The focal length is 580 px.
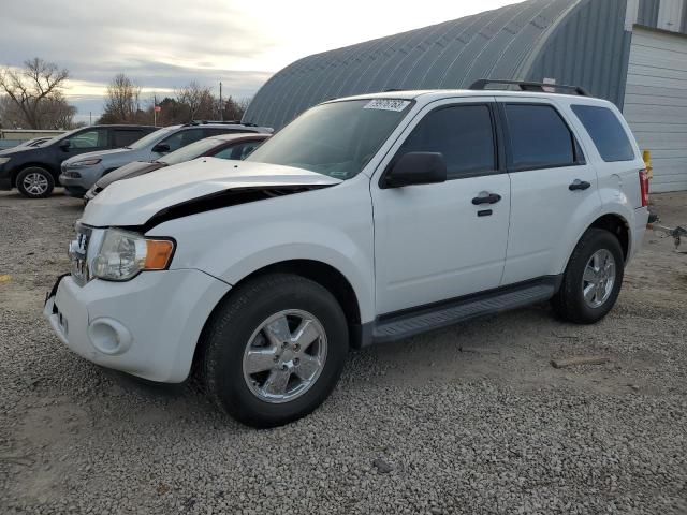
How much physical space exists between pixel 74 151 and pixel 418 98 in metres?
11.5

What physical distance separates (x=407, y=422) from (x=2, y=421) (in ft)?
7.32

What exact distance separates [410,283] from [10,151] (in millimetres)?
12582

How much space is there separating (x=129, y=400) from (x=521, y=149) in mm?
3120

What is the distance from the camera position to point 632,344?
4469 millimetres

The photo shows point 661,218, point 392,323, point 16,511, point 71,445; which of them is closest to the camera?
point 16,511

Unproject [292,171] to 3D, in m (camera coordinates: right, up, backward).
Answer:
(-0.30, 0.51, -3.41)

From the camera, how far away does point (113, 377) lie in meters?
2.99

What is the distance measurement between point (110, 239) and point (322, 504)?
1.63 meters

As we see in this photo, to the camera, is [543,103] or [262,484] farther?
[543,103]

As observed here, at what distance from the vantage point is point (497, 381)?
12.5ft

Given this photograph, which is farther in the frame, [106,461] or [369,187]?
[369,187]

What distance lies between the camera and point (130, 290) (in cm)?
271

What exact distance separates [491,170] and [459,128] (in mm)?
362

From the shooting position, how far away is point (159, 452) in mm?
2920

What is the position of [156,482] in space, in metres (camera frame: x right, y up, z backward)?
(-0.87, -1.05, -2.68)

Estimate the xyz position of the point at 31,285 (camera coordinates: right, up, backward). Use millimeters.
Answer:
(-3135, -286, -5785)

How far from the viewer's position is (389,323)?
11.6 ft

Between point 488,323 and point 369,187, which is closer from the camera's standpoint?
point 369,187

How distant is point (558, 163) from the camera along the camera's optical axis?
14.4ft

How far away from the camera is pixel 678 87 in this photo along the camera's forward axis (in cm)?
1526

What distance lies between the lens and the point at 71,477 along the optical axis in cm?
269

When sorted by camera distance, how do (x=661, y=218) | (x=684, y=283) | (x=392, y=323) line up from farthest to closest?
(x=661, y=218) → (x=684, y=283) → (x=392, y=323)
